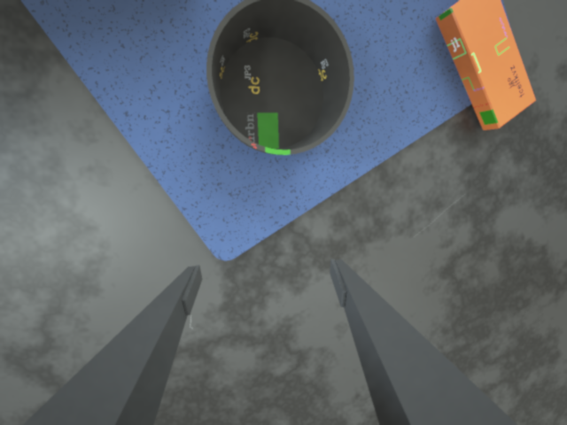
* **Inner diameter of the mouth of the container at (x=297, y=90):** 7.0 centimeters
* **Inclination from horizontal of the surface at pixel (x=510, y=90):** 0°
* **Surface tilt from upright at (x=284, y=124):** 90°
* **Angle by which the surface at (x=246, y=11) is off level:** 88°
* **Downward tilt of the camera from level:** 75°
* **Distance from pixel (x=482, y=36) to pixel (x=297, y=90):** 12.7 centimeters
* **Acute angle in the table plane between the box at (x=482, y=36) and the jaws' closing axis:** 56°
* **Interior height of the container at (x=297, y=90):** 3.6 centimeters
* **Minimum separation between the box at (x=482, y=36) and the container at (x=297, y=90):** 8.6 centimeters
